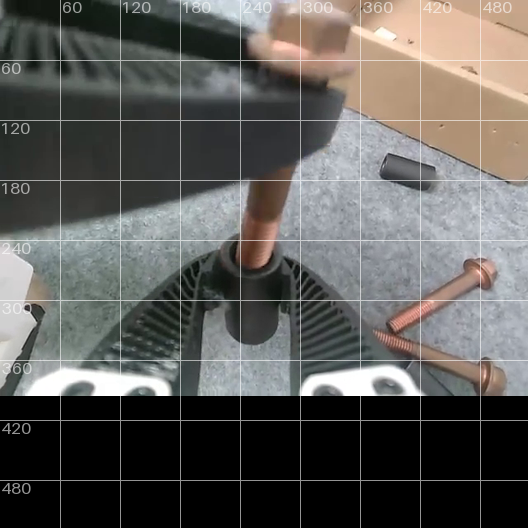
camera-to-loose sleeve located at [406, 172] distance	257 millimetres
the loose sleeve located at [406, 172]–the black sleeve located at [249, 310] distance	182 millimetres
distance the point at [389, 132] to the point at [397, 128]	6 millimetres
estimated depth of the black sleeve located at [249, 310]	117 millimetres
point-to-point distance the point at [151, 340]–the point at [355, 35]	236 millimetres
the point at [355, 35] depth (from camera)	254 millimetres
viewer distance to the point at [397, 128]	290 millimetres
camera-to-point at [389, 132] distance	292 millimetres
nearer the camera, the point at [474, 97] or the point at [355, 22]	The point at [474, 97]
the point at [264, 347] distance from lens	214 millimetres
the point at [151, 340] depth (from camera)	86 millimetres
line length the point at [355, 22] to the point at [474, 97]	158 millimetres
